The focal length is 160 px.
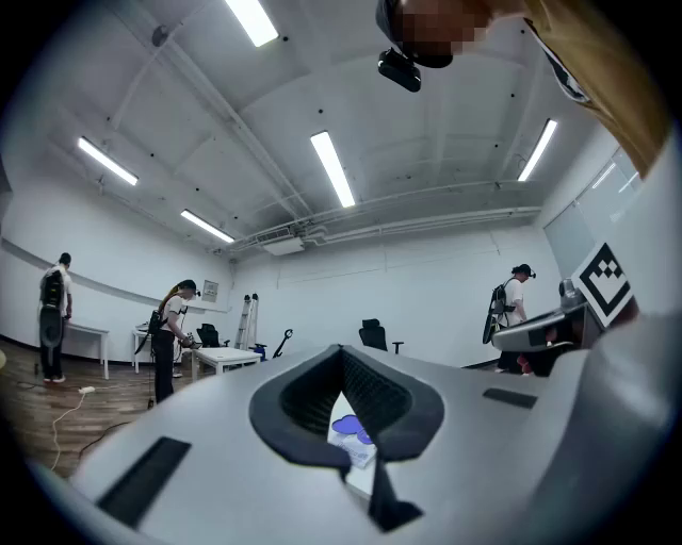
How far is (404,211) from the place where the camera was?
3.46 metres

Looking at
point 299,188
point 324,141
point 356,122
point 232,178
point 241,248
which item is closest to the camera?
point 324,141

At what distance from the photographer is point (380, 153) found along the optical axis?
2.38m

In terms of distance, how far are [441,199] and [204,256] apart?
20.171 feet

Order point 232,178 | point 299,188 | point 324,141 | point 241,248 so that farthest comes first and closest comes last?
1. point 241,248
2. point 299,188
3. point 232,178
4. point 324,141

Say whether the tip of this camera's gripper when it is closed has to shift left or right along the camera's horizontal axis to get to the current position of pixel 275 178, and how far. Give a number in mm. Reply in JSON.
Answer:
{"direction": "left", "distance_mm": 1174}

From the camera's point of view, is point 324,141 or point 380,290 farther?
point 380,290

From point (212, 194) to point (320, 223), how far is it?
2.32 meters

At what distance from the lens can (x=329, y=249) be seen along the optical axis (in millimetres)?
3849

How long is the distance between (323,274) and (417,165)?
3.01 meters

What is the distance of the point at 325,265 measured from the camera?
3.74 m

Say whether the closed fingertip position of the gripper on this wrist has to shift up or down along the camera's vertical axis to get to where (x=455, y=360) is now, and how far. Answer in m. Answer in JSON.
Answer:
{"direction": "down", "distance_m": 1.616}

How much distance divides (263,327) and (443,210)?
5.17m

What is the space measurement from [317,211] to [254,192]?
56.09 inches

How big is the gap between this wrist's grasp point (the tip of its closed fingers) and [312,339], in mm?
3504

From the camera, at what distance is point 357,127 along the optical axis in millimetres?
1929

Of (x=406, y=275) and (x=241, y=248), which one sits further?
(x=241, y=248)

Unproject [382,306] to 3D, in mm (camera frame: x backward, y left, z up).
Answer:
(-3094, -839, -715)

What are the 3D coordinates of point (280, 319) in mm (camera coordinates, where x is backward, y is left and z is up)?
(-3609, 1397, -1186)

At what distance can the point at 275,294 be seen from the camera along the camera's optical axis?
3875 millimetres

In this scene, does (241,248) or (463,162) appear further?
(241,248)

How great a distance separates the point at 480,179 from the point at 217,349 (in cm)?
602.8

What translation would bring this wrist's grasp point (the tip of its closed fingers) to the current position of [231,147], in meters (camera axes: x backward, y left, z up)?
(-1.596, 1.544, 1.807)

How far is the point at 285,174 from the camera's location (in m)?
2.56

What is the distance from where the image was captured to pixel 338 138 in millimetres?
2094

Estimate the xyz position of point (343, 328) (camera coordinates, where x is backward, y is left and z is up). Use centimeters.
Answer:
(-316.0, -8.1, -118.9)

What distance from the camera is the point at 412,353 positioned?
264.5 cm
